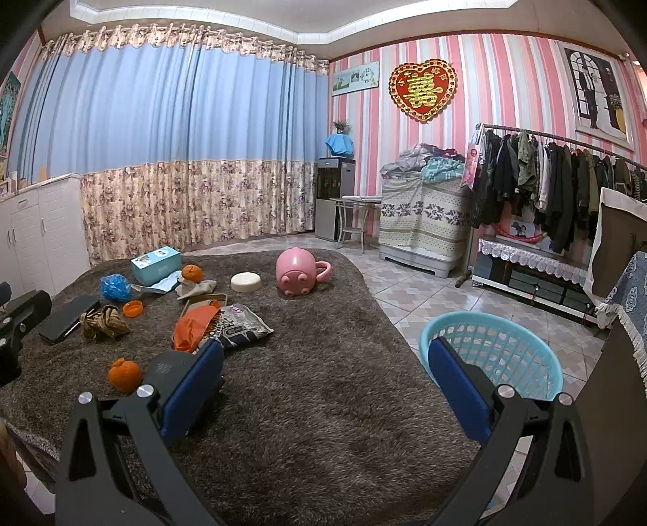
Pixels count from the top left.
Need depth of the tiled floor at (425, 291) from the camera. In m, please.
Approx. 1.72 m.
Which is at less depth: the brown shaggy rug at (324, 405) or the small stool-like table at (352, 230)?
The brown shaggy rug.
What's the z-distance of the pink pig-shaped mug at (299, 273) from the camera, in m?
Approx. 0.43 m.
